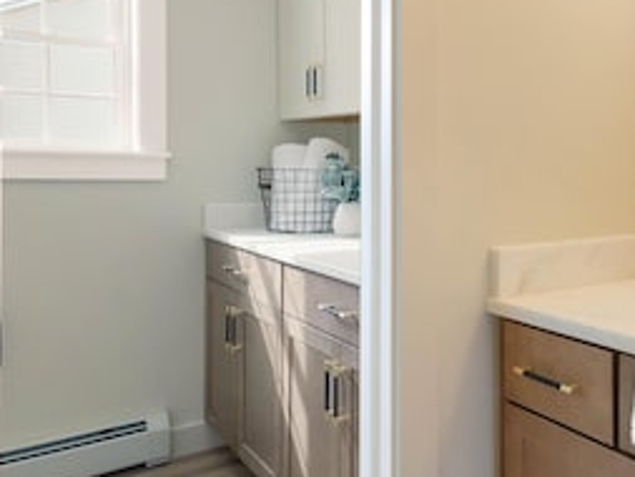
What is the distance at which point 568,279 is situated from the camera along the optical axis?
4.68 ft

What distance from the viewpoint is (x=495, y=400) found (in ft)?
4.58

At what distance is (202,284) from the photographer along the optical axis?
119 inches

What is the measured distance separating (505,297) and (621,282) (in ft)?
1.19

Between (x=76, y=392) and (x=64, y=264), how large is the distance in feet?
1.60

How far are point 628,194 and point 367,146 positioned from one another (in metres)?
0.73

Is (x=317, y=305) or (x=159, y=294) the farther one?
(x=159, y=294)

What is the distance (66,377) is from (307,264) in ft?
4.19

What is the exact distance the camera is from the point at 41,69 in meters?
2.80

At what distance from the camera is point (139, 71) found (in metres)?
2.82

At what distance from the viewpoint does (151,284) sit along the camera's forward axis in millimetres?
2942

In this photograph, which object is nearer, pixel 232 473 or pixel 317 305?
pixel 317 305

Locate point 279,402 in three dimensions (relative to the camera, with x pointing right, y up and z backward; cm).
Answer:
(-9, -53, -228)

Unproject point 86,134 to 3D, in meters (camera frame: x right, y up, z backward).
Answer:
(-0.87, 0.43, -2.88)

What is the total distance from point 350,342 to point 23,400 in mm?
1497

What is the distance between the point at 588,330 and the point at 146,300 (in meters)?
2.15

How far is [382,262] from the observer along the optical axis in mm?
1285

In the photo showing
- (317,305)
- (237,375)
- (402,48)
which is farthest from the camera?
(237,375)

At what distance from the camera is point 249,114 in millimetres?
3037

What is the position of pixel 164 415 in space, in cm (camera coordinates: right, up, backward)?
(-56, -70, -296)

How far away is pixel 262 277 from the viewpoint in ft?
7.85

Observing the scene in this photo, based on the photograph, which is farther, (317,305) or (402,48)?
(317,305)

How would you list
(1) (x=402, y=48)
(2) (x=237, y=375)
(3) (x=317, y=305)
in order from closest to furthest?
(1) (x=402, y=48), (3) (x=317, y=305), (2) (x=237, y=375)
